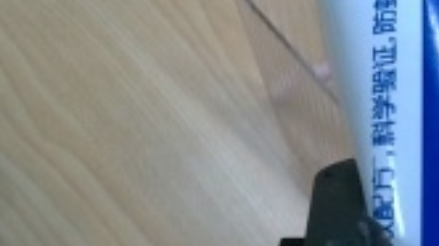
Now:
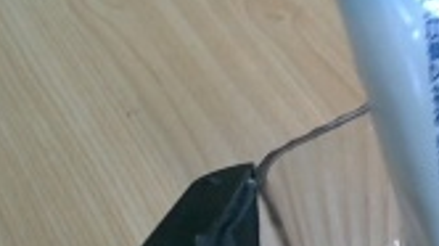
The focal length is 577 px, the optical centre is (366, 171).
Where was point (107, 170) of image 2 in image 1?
[100, 17]
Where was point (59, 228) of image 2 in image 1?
[72, 57]
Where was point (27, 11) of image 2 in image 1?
out of view
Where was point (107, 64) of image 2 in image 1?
out of view
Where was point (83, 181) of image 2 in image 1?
[84, 25]
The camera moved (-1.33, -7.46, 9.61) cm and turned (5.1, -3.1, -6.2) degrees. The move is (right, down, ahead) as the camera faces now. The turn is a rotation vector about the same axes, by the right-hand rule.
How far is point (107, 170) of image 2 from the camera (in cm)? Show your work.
In image 1: (100, 17)
Lens distortion: small
With the camera's turn undone = (100, 17) rotated by (-5.1, 3.1, 6.2) degrees = (157, 49)
Parallax in y = 49 − 170 = -121 px
Pixels from centre = 49 − 171 = -122 px
Depth = (focal length × move down − pixels from centre × move ahead) ÷ parallax = (577 × (-7.46) − (-122) × 9.61) ÷ (-121) = (-4304.42 − (-1172.42)) ÷ (-121) = -3132 ÷ (-121) = 25.9 cm
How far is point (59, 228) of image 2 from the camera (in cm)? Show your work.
In image 1: (72, 57)
Lens distortion: small
With the camera's turn undone = (72, 57) rotated by (-5.1, 3.1, 6.2) degrees = (125, 84)
Parallax in y = 84 − 228 = -144 px
Pixels from centre = 84 − 171 = -87 px
Depth = (focal length × move down − pixels from centre × move ahead) ÷ parallax = (577 × (-7.46) − (-87) × 9.61) ÷ (-144) = (-4304.42 − (-836.07)) ÷ (-144) = -3468.35 ÷ (-144) = 24.1 cm
